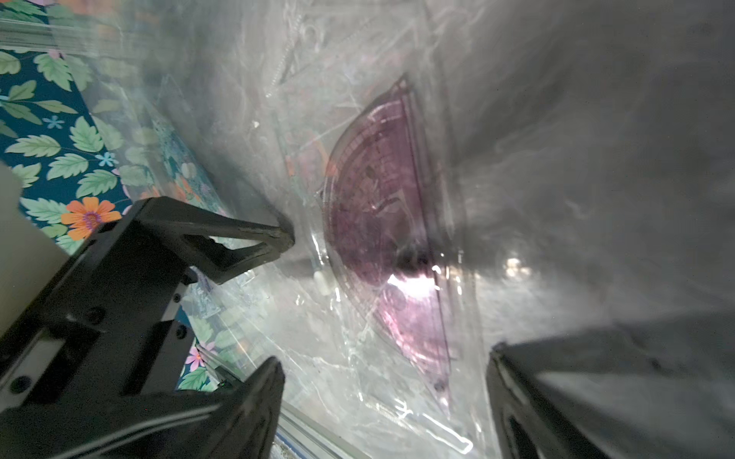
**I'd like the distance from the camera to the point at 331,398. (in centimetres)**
20.3 centimetres

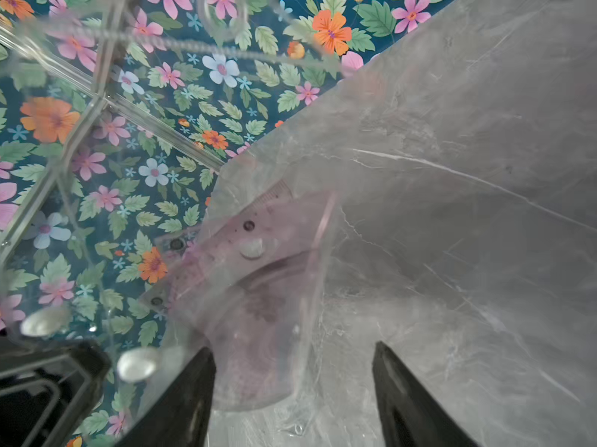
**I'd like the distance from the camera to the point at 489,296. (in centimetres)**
21.7 centimetres

